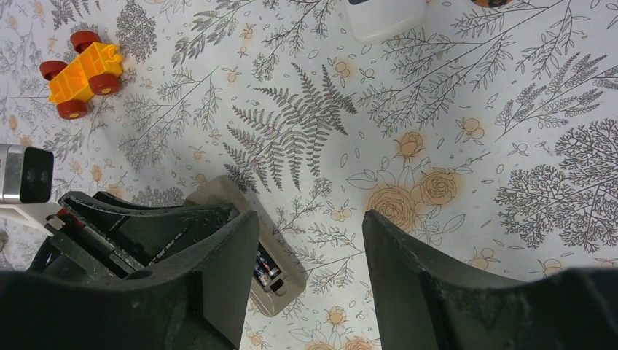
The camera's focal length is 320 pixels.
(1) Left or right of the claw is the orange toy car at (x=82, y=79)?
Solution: left
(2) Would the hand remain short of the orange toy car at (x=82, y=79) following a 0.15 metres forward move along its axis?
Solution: yes
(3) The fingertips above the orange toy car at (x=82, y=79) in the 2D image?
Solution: no
